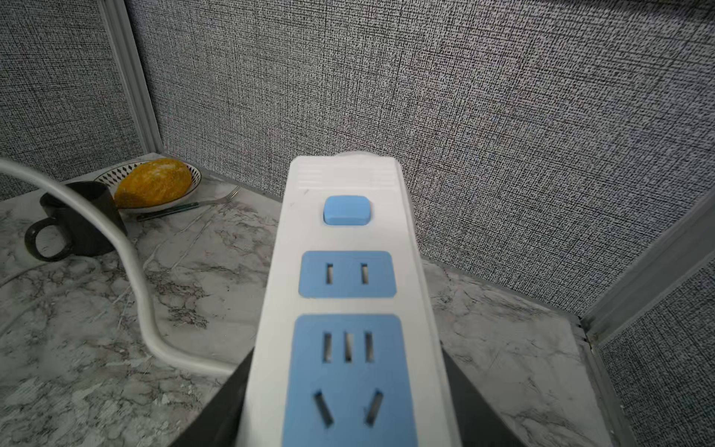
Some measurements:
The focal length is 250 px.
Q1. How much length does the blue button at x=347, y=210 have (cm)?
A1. around 1.9 cm

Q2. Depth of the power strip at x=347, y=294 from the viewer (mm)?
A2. Close to 79 mm.

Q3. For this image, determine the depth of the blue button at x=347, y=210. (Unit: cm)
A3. About 10.0 cm.

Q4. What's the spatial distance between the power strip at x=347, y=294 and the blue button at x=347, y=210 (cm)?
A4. approx 3.3 cm

